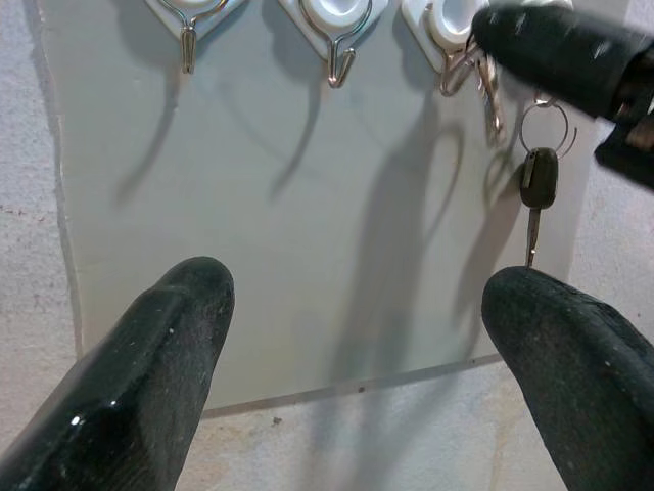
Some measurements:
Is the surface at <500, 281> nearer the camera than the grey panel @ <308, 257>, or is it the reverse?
The surface at <500, 281>, I think.
